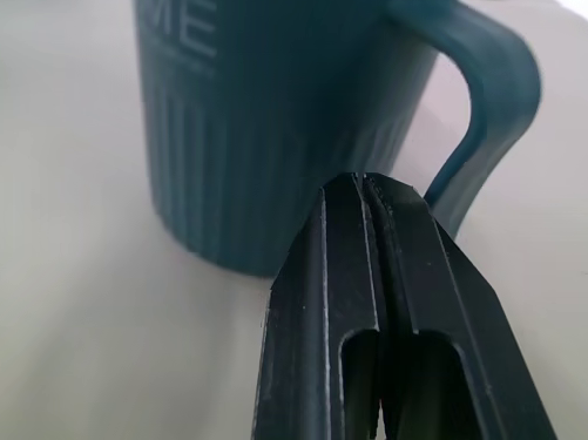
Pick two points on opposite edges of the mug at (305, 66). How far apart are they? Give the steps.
Real size ≈ 8.2 cm
Edge pixels: (141, 80), (529, 49)
Size in the image = √((529 − 141)² + (80 − 49)²) = 389 px
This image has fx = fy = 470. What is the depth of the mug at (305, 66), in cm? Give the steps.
Distance from the camera = focal length × real size / size in the image = 470 × 8.2 / 389 = 9.9 cm
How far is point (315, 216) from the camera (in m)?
0.075
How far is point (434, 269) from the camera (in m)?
0.062
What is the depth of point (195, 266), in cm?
13.6
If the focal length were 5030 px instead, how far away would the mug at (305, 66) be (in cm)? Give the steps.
Distance from the camera = focal length × real size / size in the image = 5030 × 8.2 / 389 = 106.0 cm
